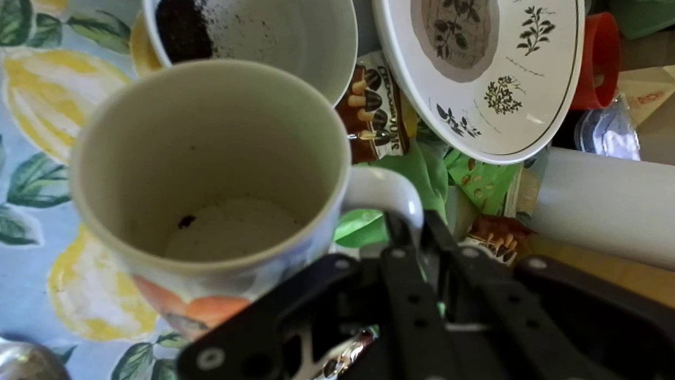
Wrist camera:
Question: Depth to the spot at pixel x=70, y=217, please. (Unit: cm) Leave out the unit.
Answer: 25.5

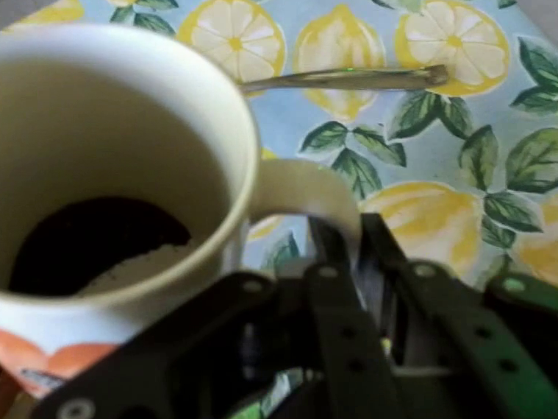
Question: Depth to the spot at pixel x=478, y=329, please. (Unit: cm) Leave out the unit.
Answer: 10.2

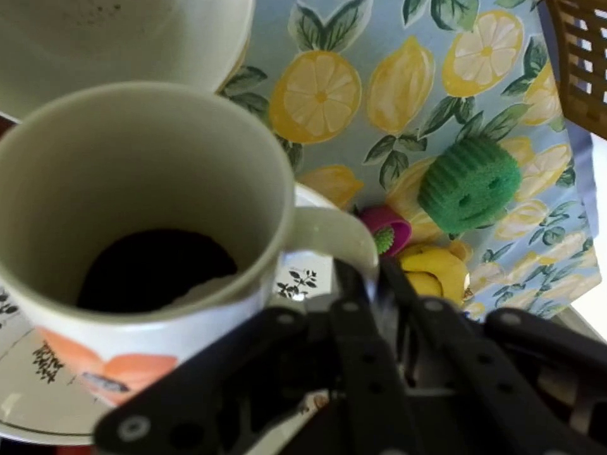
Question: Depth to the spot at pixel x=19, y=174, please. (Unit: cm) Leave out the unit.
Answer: 13.6

